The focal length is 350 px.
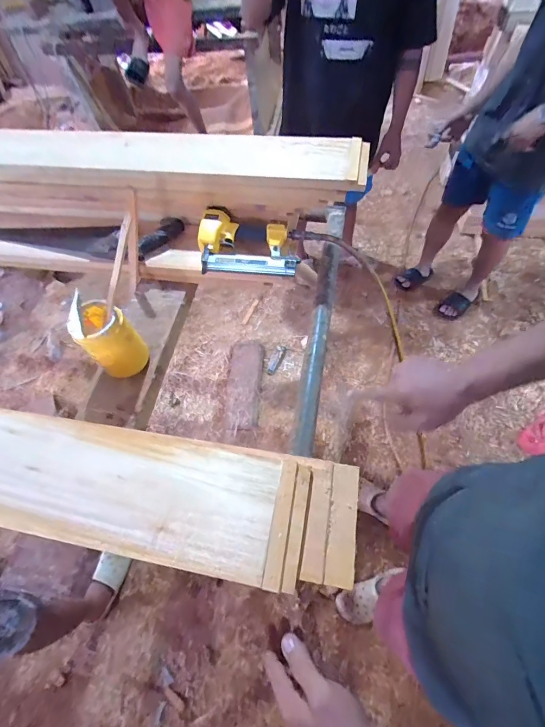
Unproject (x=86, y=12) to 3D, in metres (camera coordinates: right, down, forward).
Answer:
(-1.036, -1.955, 1.925)

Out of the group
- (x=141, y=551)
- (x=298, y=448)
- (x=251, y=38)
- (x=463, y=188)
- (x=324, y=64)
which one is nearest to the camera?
(x=141, y=551)

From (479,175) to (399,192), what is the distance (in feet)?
3.409

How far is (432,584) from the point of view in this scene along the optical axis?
37.8 cm

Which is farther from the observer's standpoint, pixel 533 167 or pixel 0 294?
pixel 0 294

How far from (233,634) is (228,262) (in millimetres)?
1217

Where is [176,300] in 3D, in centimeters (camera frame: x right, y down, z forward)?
(-22.6, -14.9, 81.4)

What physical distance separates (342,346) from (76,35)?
2376 mm

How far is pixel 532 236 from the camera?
1.832m

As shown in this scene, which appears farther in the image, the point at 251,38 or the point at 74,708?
the point at 251,38

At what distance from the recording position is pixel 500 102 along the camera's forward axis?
43.58 inches

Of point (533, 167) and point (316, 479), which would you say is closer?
point (316, 479)

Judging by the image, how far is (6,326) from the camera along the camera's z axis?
184.6 cm

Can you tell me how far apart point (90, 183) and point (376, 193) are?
1934 millimetres

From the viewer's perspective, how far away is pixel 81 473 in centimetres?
48.2

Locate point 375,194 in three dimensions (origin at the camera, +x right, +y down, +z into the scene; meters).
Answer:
(0.666, -1.088, 2.223)

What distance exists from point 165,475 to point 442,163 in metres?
2.375

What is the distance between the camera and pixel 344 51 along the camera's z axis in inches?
39.19

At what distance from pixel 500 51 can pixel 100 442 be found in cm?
222.8

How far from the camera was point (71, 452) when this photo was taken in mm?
496

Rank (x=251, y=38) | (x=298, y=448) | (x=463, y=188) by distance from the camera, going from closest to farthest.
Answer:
(x=298, y=448)
(x=463, y=188)
(x=251, y=38)

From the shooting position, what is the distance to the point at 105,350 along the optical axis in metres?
0.616

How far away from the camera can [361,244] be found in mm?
1966
